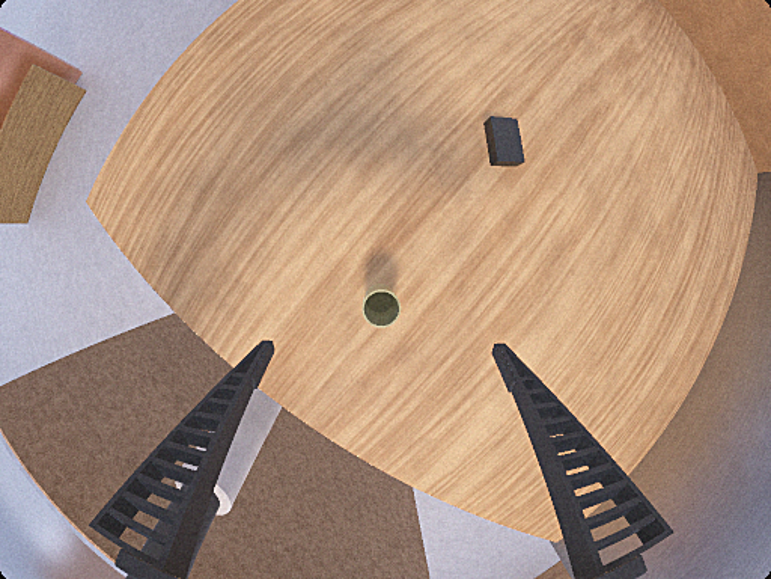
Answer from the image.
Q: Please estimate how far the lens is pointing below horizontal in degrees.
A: Roughly 82°
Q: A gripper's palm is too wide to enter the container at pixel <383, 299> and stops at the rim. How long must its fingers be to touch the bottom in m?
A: Roughly 0.044 metres
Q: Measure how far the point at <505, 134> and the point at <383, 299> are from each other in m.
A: Roughly 0.198 metres
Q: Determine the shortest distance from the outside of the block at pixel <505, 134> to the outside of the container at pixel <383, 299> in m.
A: Roughly 0.156 metres
